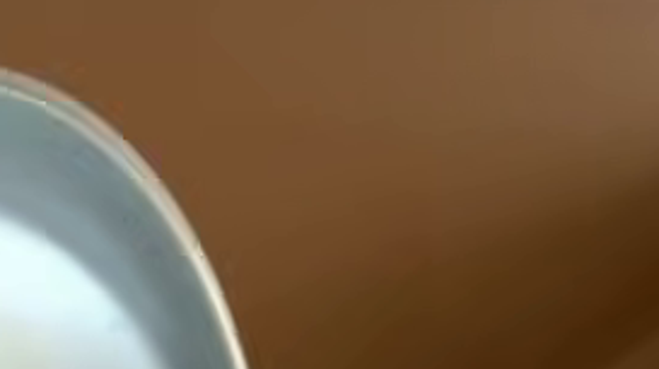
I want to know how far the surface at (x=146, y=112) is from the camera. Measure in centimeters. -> It's about 59.5cm away.
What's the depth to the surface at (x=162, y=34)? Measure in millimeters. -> Around 562mm.
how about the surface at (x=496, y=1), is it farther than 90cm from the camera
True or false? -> False
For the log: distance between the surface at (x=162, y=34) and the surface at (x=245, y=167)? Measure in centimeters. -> It comes to 13.5cm.
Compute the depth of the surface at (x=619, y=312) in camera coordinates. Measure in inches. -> That's 34.0in.
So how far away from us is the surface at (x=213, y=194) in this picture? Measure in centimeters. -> 65.3cm from the camera.
